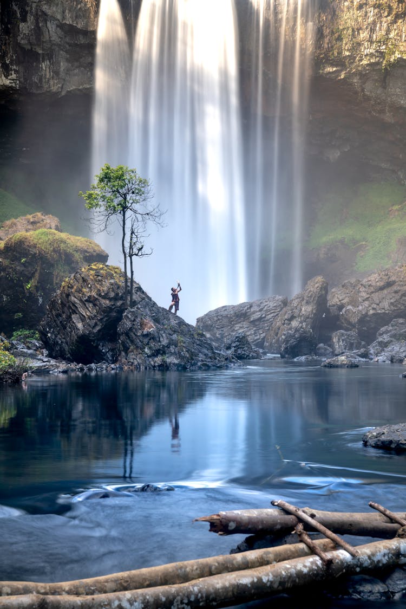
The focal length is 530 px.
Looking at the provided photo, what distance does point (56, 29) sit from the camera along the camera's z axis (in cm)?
4859

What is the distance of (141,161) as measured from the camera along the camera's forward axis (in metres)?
54.0

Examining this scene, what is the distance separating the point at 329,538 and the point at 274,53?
58.6m

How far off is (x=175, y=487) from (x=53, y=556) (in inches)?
92.1

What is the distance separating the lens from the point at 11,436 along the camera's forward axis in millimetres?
9211

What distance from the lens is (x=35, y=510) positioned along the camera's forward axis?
552 centimetres

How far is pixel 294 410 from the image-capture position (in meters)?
12.9

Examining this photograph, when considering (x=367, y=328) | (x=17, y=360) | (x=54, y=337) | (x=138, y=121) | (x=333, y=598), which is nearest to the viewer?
(x=333, y=598)

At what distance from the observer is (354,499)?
6.00 m

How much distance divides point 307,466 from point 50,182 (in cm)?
6249

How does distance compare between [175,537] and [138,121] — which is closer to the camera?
[175,537]

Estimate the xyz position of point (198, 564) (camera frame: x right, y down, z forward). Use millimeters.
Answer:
(-29, 1613, 3268)

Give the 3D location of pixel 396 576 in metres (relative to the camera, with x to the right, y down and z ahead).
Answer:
(1.34, 1.89, 3.65)

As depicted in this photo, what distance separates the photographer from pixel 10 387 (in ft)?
57.8

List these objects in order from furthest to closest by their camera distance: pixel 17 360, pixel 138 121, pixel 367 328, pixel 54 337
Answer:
pixel 138 121 > pixel 367 328 > pixel 54 337 > pixel 17 360

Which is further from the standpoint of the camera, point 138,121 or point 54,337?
point 138,121

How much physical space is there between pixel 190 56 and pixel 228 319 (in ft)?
89.1

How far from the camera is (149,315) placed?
30125 mm

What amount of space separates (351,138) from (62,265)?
4252 centimetres

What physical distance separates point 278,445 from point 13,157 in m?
60.5

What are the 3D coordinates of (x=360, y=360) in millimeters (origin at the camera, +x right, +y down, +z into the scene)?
(11040, 3882, 36781)

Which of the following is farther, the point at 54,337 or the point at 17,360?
the point at 54,337

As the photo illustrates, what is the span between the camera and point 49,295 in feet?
115
